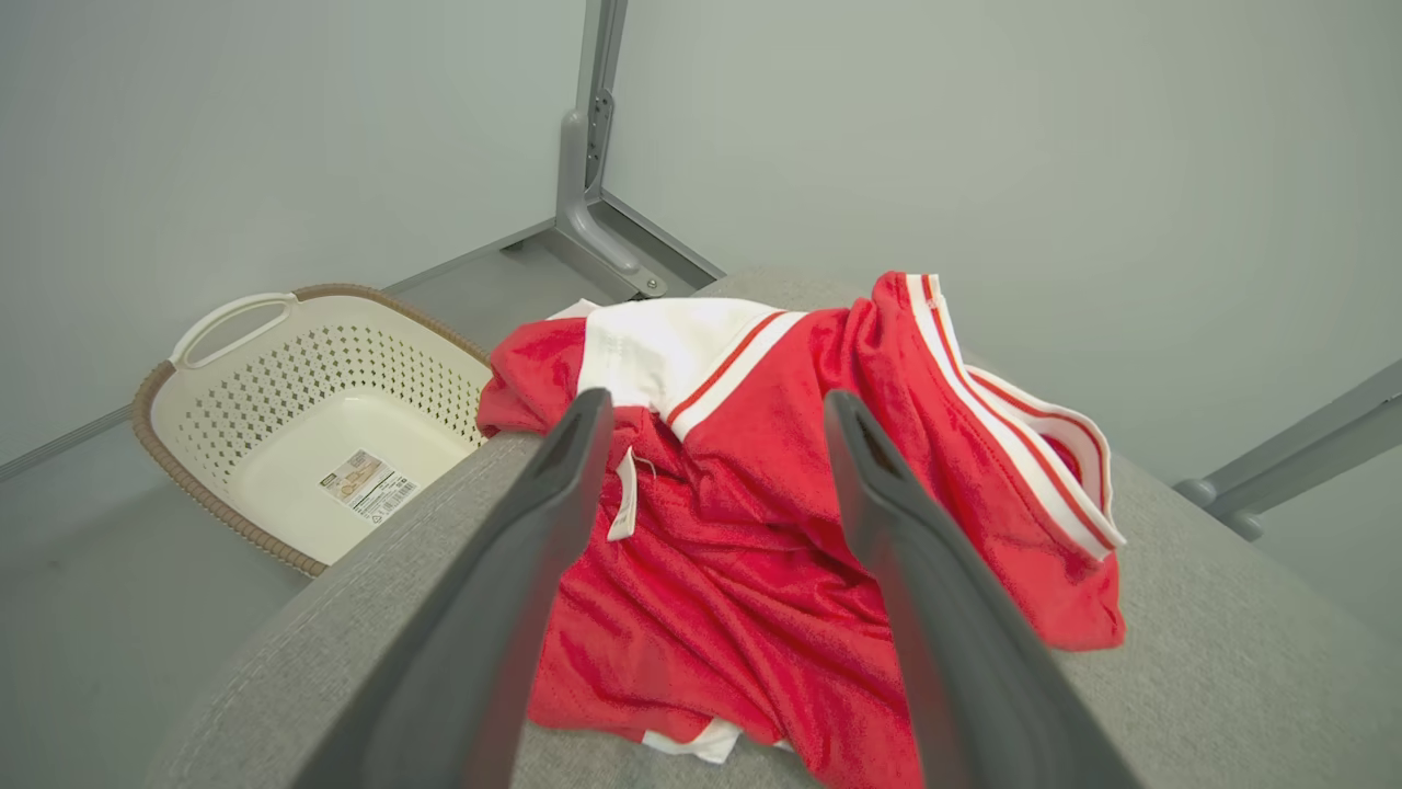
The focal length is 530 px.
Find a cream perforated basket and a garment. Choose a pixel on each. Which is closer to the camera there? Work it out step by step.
Cream perforated basket: pixel (307, 404), depth ≈ 59.3 cm
Garment: pixel (756, 525), depth ≈ 21.0 cm
Comparison: 21.0 < 59.3
Answer: garment
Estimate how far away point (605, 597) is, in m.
0.20
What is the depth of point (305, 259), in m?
0.54
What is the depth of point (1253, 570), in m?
0.33
